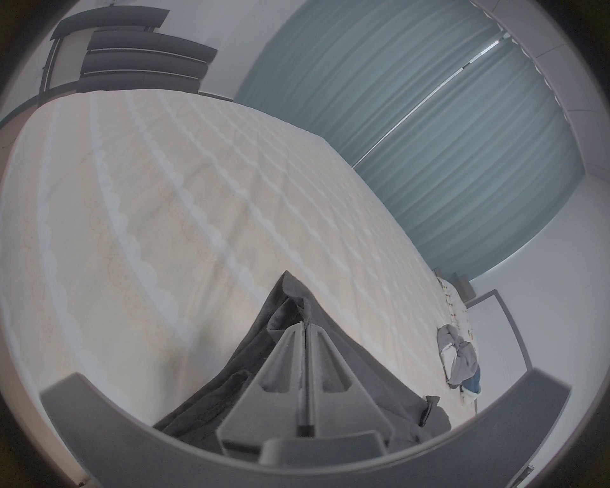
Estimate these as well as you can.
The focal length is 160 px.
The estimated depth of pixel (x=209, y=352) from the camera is 10 cm.
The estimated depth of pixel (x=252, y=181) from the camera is 25 cm.
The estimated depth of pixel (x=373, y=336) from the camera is 24 cm.
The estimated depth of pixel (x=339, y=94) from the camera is 116 cm.
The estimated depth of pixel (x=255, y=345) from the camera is 12 cm.
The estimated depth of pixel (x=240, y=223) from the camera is 19 cm.
